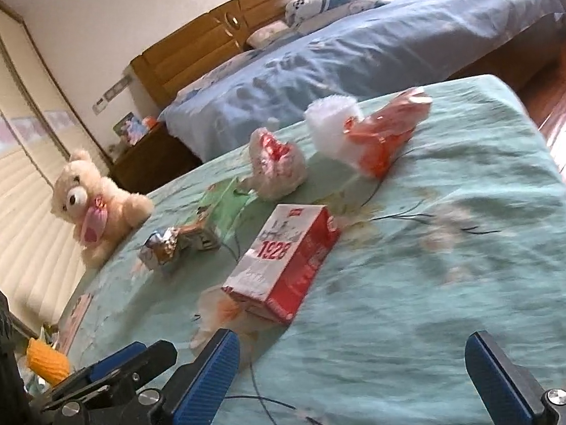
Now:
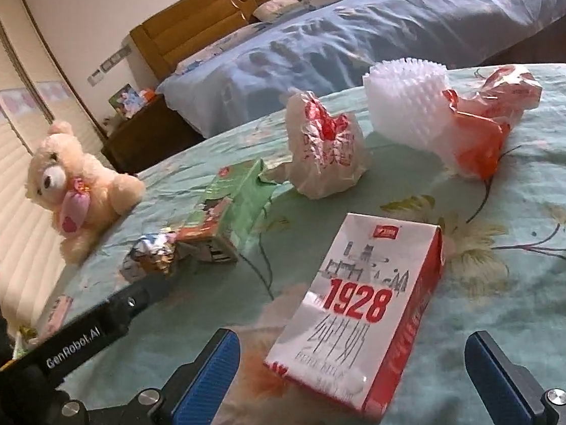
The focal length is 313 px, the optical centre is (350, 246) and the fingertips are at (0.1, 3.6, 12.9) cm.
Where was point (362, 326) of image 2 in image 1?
[273, 263]
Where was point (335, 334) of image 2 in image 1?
[260, 268]
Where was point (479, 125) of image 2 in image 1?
[365, 139]
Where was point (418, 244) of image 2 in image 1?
[311, 216]
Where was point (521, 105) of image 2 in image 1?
[410, 119]
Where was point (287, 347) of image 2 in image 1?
[235, 278]
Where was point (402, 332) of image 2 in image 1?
[299, 268]
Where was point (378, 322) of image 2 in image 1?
[281, 259]
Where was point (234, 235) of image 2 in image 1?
[218, 229]
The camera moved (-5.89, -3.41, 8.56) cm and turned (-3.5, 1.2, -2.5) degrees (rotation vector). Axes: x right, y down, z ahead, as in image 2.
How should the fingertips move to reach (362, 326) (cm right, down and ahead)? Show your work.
In image 1: (273, 263)
Lens distortion: small
Corrected for the turn = (273, 263) rotated by (3.5, -1.2, 2.5) degrees = (266, 240)
Parallax in x = 266 − 362 = -96 px
Pixels from centre = 266 − 350 = -84 px
Depth = (focal length × move right − pixels from centre × move ahead) ÷ parallax = (313 × (-5.89) − (-84) × 8.56) ÷ (-96) = (-1843.57 − (-719.04)) ÷ (-96) = -1124.53 ÷ (-96) = 11.7 cm
Right of the camera = (x − centre x) × depth ÷ focal length = (362 − 350) × 11.7 ÷ 313 = 0.4 cm
Down from the camera = (y − centre y) × depth ÷ focal length = (326 − 246) × 11.7 ÷ 313 = 3.0 cm
From the fingertips = (right, down, depth) − fingertips = (0.4, 3.0, 11.7) − (0.1, 3.6, 12.9) = (0.3, -0.6, -1.2) cm
Would the fingertips close on that exact spot? yes
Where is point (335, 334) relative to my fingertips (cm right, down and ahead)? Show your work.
In image 1: (260, 268)
Lens distortion: small
Corrected for the turn = (260, 268) rotated by (3.5, -1.2, 2.5) degrees = (253, 245)
Parallax in y = 245 − 334 = -89 px
Pixels from centre = 245 − 246 = -1 px
Depth = (focal length × move down − pixels from centre × move ahead) ÷ parallax = (313 × (-3.41) − (-1) × 8.56) ÷ (-89) = (-1067.33 − (-8.56)) ÷ (-89) = -1058.77 ÷ (-89) = 11.9 cm
Right of the camera = (x − centre x) × depth ÷ focal length = (335 − 350) × 11.9 ÷ 313 = -0.6 cm
Down from the camera = (y − centre y) × depth ÷ focal length = (334 − 246) × 11.9 ÷ 313 = 3.3 cm
From the fingertips = (right, down, depth) − fingertips = (-0.6, 3.3, 11.9) − (0.1, 3.6, 12.9) = (-0.7, -0.3, -1.0) cm
Would the fingertips close on that exact spot? yes
